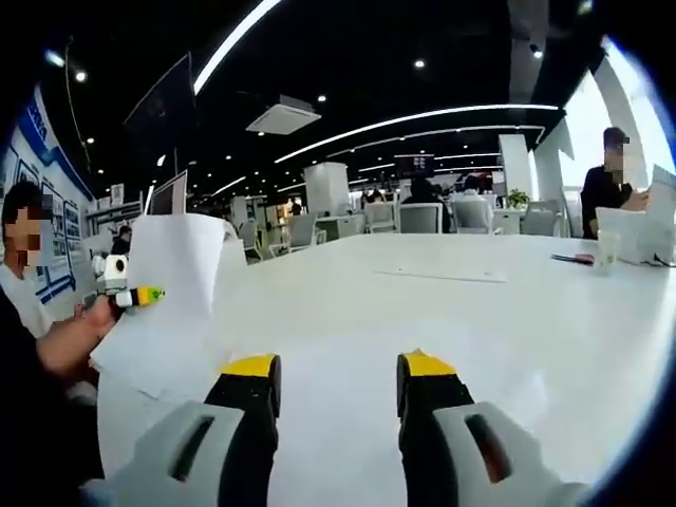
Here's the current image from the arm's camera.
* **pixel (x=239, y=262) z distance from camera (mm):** 2034
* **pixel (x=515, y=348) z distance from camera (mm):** 168
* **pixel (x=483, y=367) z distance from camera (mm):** 162
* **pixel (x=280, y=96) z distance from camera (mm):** 2468
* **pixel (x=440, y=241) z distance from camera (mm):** 792
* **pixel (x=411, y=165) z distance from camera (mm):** 2788
